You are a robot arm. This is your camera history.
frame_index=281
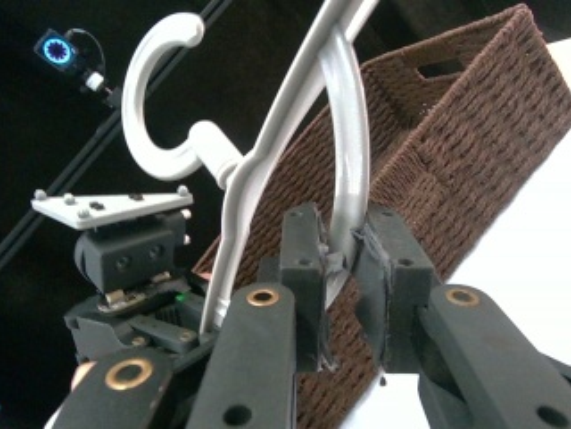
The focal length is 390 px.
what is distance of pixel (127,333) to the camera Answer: 18.7 cm
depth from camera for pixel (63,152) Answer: 114.0 cm
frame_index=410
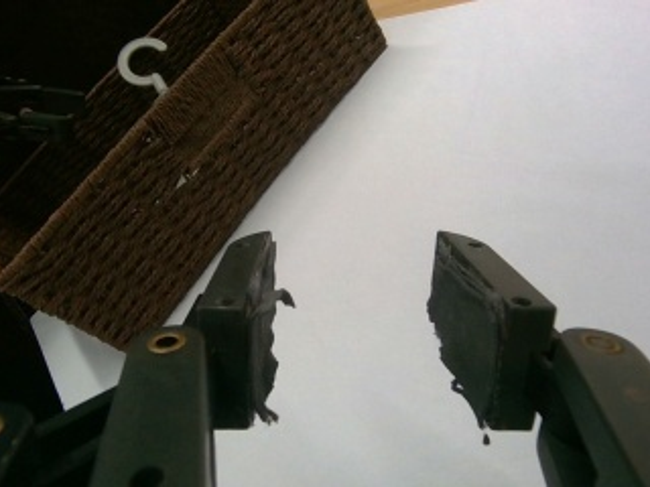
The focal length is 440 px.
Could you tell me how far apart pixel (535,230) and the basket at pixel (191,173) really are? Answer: 24.7 cm
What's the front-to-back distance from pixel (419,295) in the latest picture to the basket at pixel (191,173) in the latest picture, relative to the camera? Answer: 9.6 cm
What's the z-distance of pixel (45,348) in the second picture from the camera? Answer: 45.3 cm
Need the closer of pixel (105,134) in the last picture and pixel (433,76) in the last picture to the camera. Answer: pixel (433,76) in the last picture
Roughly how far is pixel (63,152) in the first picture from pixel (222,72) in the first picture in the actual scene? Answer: 51.1 cm
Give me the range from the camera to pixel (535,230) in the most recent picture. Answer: 23.3 cm
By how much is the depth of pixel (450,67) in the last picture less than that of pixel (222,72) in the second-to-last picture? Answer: 77.7 cm
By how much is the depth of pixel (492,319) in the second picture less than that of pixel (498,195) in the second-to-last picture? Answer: 24.4 cm
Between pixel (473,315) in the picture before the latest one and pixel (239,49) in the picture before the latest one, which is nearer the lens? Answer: pixel (473,315) in the picture before the latest one
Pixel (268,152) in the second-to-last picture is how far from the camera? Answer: 9.5 cm
